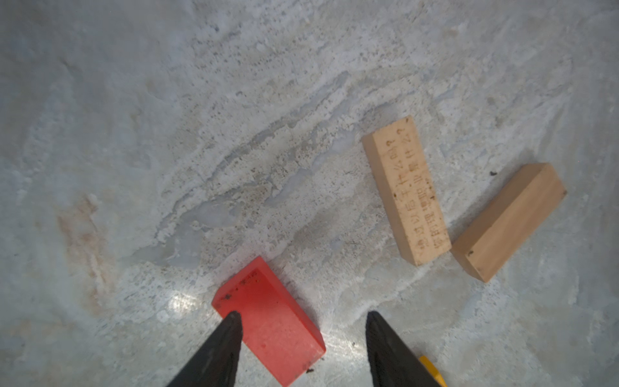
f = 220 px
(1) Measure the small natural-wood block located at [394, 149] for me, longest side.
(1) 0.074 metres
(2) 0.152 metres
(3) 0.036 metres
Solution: 1
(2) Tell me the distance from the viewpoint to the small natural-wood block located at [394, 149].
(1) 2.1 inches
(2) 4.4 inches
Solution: 2
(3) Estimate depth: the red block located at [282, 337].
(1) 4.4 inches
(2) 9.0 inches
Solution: 1
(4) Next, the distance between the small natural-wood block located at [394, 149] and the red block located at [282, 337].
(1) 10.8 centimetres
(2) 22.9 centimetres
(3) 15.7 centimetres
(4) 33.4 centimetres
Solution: 1
